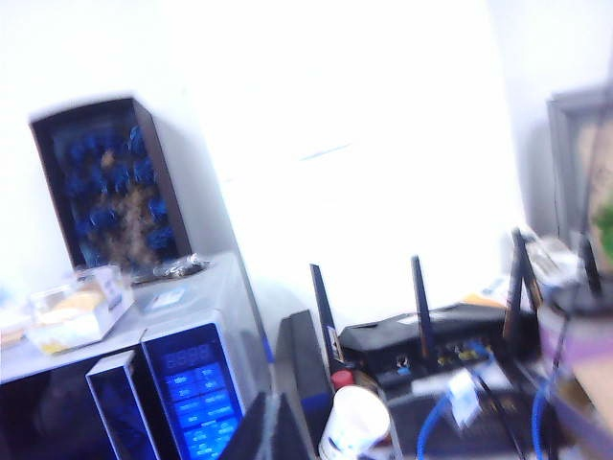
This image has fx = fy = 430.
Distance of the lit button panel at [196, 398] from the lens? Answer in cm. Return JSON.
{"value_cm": 45.7}
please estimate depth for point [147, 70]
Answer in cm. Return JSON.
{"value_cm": 96.3}
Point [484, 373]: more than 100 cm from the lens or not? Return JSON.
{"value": false}
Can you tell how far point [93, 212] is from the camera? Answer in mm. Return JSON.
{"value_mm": 900}
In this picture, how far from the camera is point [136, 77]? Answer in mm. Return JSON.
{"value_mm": 962}
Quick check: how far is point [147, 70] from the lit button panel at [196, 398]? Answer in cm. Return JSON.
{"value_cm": 76.8}
